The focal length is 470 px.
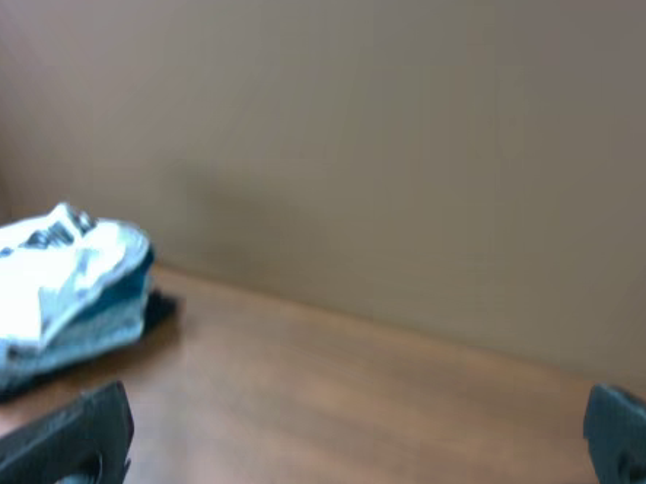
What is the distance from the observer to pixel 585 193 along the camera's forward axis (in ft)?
1.619

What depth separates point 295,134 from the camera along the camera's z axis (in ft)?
2.078

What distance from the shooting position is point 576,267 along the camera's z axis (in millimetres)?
532

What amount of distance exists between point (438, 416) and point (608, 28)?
0.443m

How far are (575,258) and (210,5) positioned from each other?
0.551m

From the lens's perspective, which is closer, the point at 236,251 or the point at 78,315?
the point at 78,315

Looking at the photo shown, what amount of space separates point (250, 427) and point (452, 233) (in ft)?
1.078

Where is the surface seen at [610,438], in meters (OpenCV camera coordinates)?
(0.053, 0.036, 0.083)

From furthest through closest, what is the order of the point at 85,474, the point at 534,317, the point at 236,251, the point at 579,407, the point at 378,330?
the point at 236,251
the point at 378,330
the point at 534,317
the point at 579,407
the point at 85,474

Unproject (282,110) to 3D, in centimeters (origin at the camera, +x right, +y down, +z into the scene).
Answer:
(-5.2, -17.4, 62.7)

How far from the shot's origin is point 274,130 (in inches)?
25.39

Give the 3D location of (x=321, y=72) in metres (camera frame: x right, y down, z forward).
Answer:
(-0.001, -0.208, 0.578)

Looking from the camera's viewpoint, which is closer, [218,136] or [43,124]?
[218,136]

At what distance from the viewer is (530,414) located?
52.9 centimetres

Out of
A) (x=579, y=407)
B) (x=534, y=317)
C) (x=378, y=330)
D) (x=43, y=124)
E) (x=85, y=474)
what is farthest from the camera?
(x=43, y=124)

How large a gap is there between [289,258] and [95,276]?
0.850 feet

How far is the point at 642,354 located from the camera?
54.0cm

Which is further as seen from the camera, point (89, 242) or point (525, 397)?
point (89, 242)

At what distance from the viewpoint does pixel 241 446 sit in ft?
1.661

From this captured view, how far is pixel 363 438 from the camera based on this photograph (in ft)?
1.674

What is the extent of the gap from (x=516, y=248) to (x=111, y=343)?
51.3 cm

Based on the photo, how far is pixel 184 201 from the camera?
0.783m

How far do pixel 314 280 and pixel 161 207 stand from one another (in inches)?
11.62
